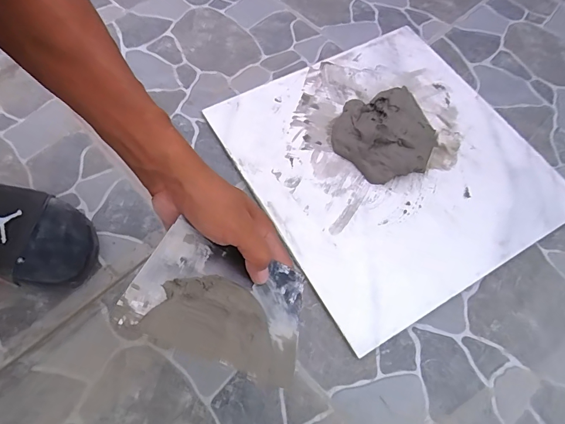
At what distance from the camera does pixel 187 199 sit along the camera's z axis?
287 millimetres

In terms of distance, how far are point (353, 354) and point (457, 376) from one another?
0.11 meters

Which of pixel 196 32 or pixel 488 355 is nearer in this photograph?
pixel 488 355

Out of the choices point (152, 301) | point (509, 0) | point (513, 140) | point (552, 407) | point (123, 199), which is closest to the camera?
point (152, 301)

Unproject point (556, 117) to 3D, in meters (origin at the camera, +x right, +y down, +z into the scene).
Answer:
(0.418, -0.144, 0.568)

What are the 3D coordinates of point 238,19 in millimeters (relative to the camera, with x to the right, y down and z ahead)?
(-75, -327, 631)

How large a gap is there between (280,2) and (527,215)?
523 mm

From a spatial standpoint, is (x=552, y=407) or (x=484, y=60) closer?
(x=552, y=407)

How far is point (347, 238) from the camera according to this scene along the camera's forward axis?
18.25 inches

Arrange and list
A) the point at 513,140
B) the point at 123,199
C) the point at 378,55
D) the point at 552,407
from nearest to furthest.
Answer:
the point at 552,407 → the point at 123,199 → the point at 513,140 → the point at 378,55

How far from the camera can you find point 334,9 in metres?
0.67

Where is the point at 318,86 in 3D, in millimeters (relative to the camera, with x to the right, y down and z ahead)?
(55, -192, 571)

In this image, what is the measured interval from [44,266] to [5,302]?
7.2cm

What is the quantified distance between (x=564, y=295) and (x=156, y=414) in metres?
0.48

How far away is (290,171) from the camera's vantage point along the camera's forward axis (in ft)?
1.65

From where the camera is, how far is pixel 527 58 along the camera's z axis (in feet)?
2.08

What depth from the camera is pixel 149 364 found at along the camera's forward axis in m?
0.40

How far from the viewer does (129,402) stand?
0.38m

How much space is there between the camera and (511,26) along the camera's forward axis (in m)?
0.68

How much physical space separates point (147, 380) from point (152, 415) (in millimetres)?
34

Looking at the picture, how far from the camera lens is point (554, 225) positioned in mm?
480

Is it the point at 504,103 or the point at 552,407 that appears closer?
the point at 552,407

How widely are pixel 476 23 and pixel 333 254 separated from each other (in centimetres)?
53.1
